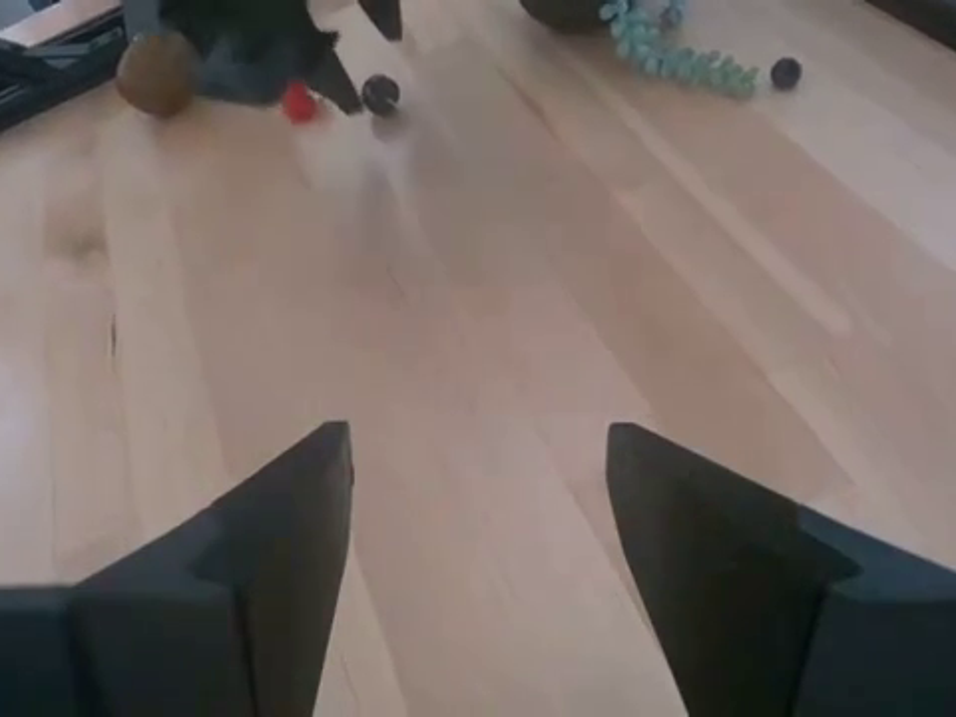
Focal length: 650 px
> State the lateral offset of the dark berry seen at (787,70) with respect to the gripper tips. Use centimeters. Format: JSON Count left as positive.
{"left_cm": -18.5}
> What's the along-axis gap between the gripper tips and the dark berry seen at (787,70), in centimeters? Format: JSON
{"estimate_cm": 27.4}
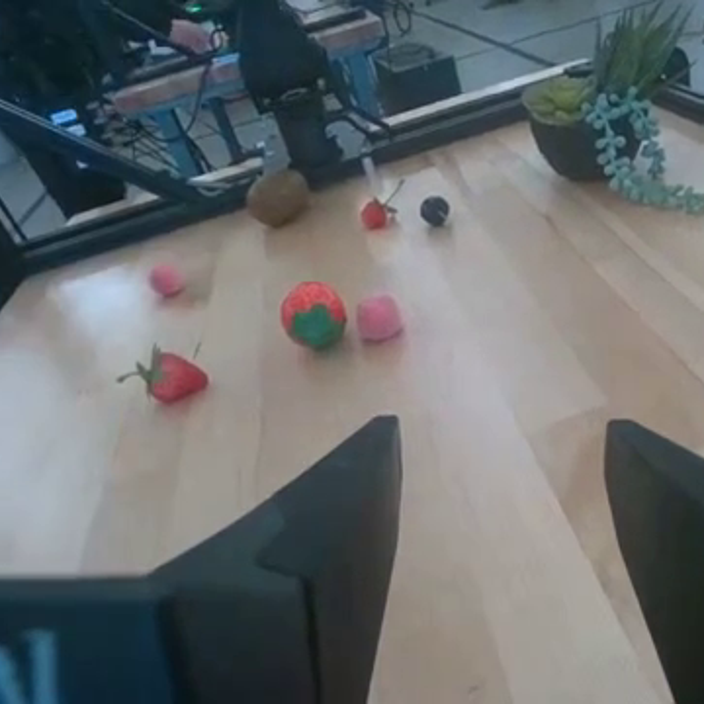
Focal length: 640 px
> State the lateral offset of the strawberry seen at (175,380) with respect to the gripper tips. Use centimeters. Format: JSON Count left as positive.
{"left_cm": 18.5}
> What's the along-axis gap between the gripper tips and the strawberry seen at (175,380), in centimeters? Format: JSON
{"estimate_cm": 27.5}
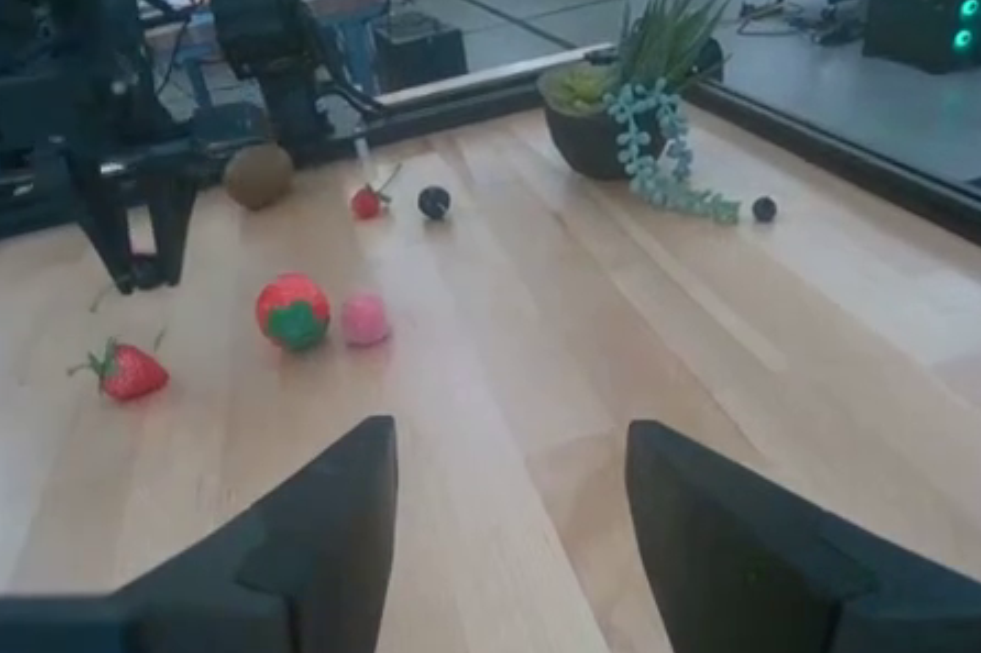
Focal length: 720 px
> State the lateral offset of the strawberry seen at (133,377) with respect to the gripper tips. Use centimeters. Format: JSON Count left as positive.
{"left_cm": 19.0}
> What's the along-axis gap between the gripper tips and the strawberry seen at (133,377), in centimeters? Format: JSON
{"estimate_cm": 27.3}
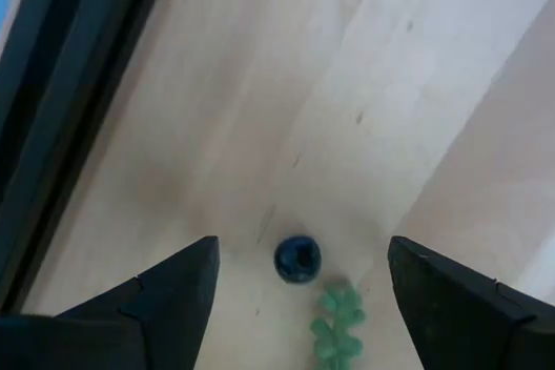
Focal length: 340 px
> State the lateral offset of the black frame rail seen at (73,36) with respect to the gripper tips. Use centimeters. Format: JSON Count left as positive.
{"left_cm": 7.6}
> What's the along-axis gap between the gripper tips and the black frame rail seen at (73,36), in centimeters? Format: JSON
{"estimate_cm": 2.3}
